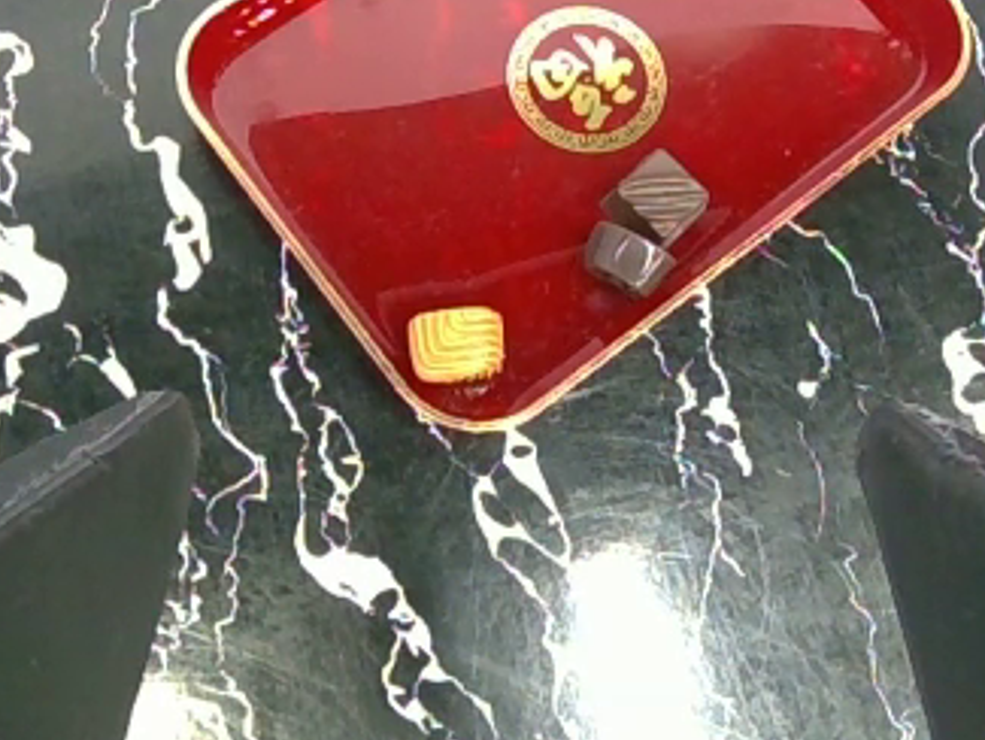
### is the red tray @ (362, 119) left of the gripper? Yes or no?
Yes

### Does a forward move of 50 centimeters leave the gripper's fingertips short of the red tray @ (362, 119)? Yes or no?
No

